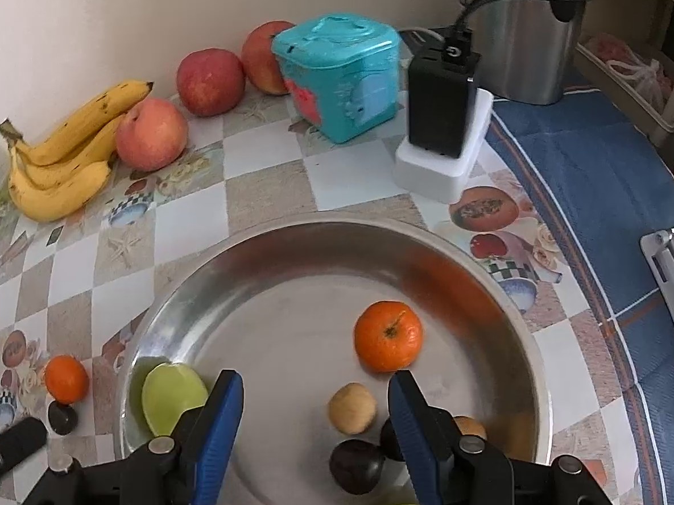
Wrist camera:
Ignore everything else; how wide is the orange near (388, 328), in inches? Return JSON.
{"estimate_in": 1.4}
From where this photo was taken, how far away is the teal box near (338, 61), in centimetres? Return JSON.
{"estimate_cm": 19.4}
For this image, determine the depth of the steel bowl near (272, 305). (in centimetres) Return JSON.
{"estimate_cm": 21.5}
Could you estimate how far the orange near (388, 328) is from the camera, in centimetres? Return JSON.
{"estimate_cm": 16.8}
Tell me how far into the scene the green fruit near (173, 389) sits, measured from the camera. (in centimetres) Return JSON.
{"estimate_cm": 17.2}
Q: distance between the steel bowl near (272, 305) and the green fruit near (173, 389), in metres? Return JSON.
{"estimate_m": 0.079}
